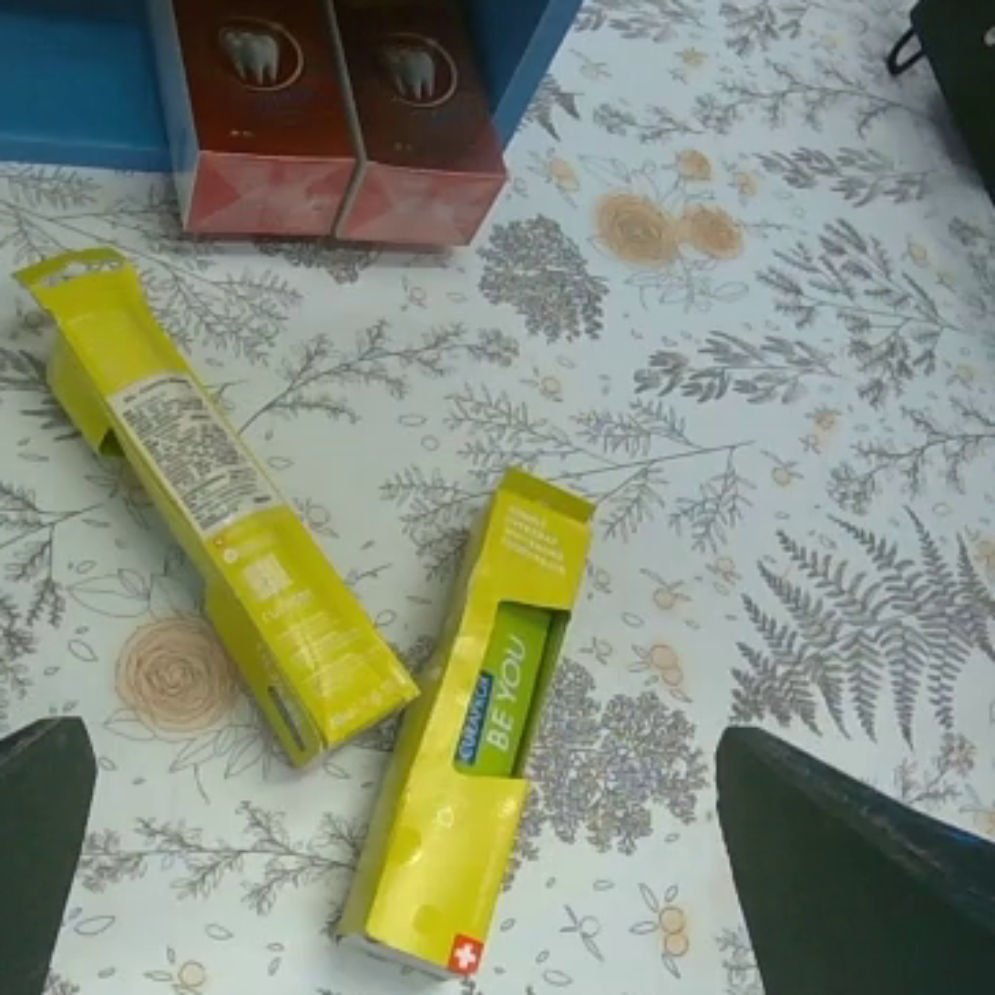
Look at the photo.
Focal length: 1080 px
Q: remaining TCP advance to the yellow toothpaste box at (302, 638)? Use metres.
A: around 0.119 metres
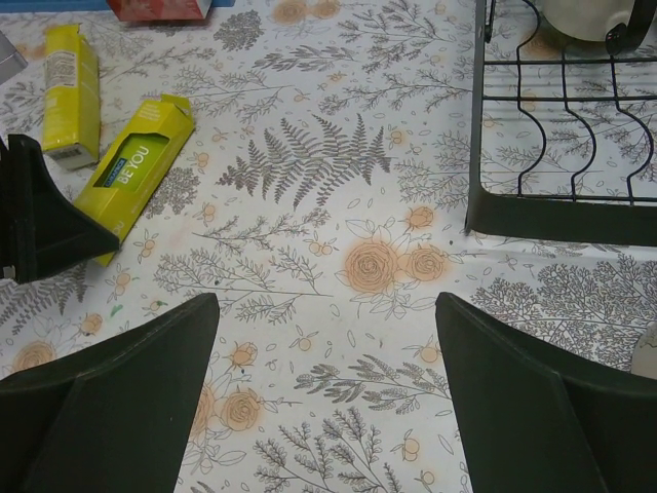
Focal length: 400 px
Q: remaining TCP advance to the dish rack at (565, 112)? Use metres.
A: around 0.222 metres
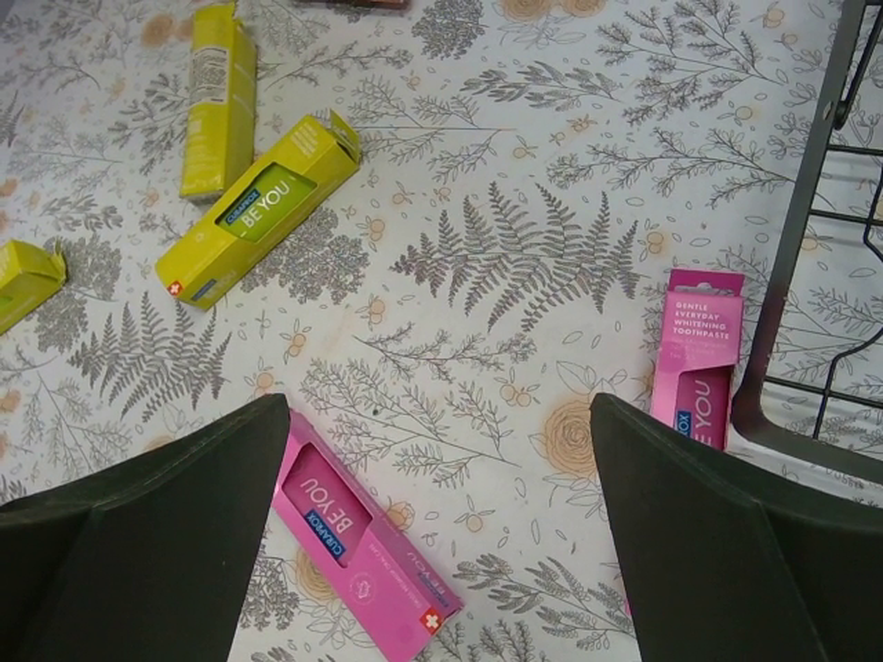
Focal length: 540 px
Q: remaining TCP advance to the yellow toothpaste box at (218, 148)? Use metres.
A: around 0.278 metres
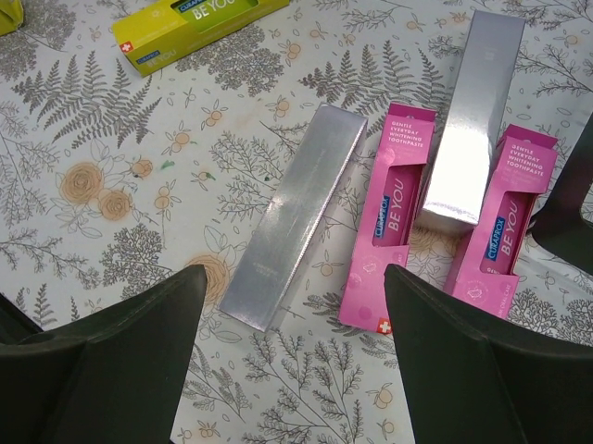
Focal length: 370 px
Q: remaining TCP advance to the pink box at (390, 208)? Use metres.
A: around 0.097 metres
